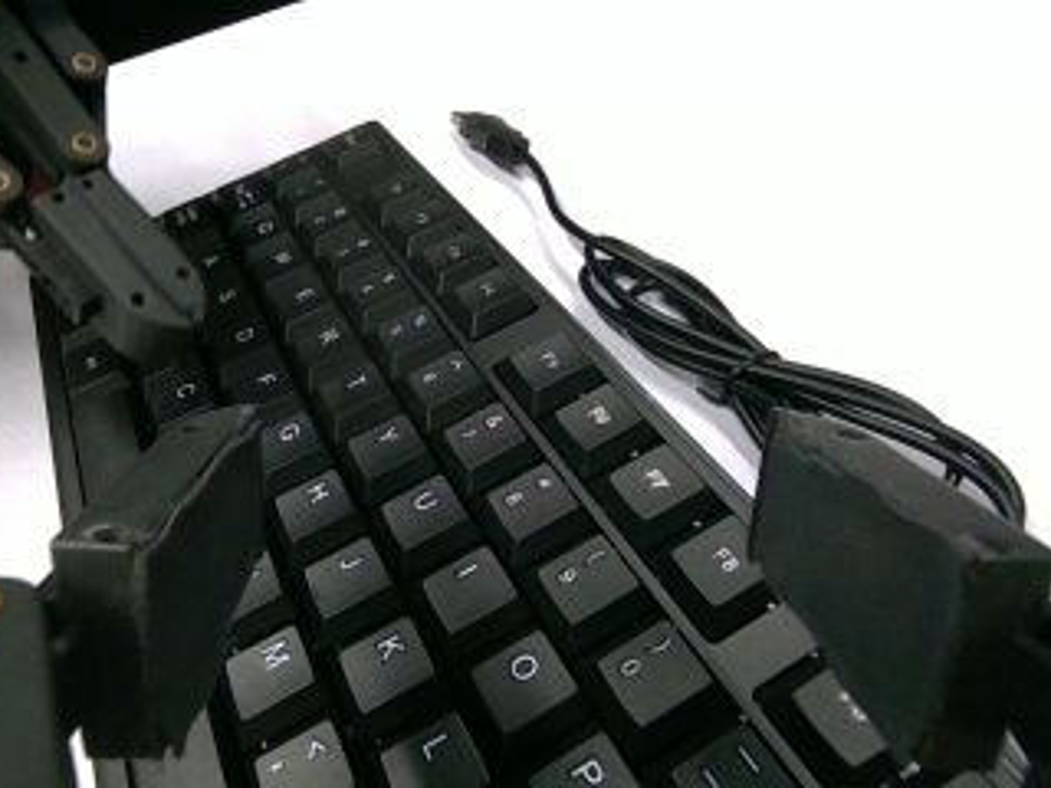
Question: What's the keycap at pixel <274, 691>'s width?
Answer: 0.015 metres

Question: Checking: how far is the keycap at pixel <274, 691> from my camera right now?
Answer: 0.125 metres

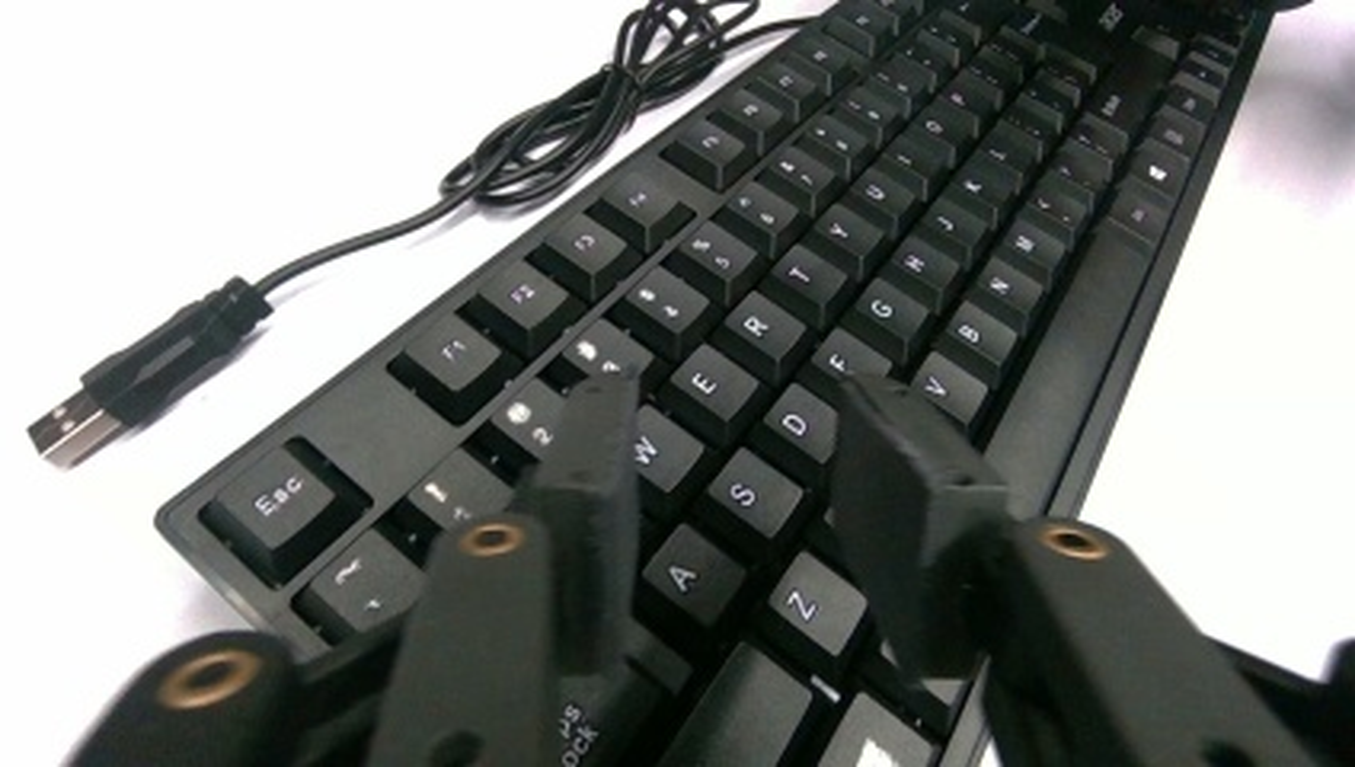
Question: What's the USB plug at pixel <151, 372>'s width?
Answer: 0.012 metres

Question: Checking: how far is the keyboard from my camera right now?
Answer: 0.175 metres

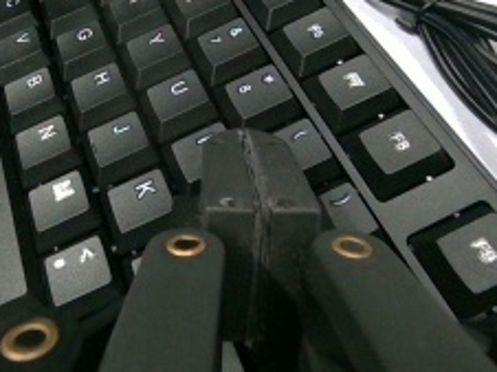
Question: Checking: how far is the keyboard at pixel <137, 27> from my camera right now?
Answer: 0.144 metres

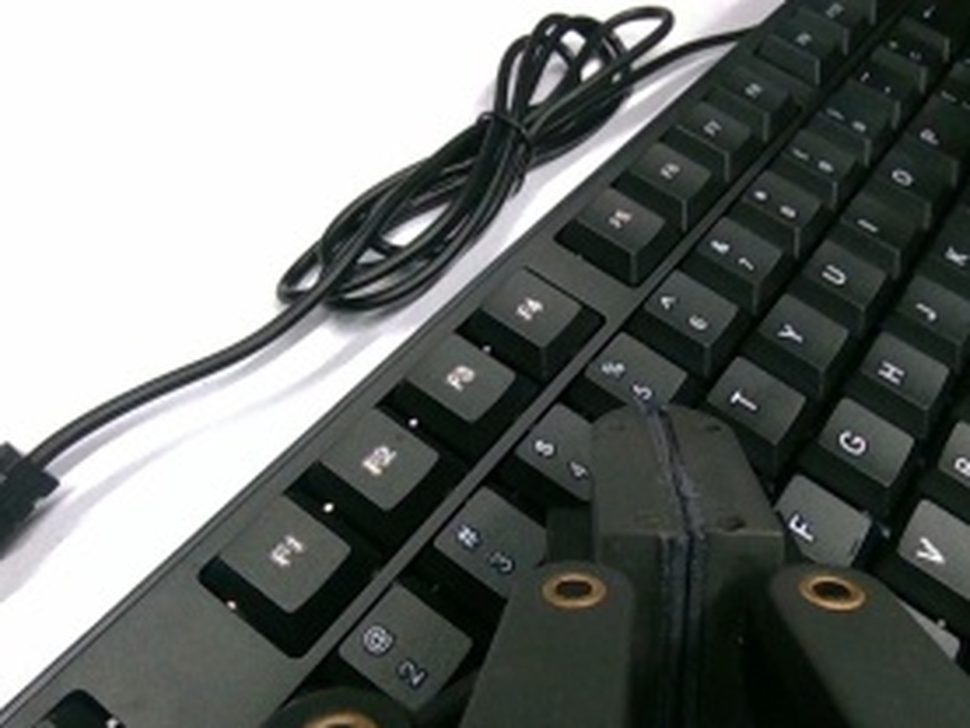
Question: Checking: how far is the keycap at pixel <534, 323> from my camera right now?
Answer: 0.132 metres

